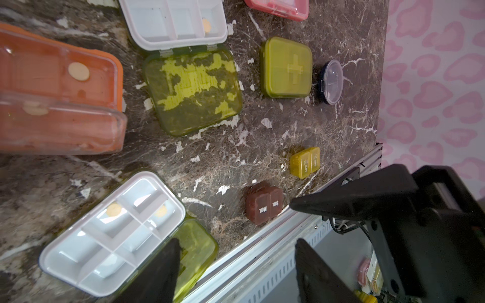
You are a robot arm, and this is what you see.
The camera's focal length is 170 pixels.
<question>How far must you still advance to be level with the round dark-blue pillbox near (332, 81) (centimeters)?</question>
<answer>27 cm</answer>
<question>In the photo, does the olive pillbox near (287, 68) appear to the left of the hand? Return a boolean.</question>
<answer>false</answer>
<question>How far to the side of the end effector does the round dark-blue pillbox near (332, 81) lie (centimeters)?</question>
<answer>18 cm right</answer>
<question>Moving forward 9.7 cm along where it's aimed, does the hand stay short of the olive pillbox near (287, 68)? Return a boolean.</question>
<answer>true</answer>
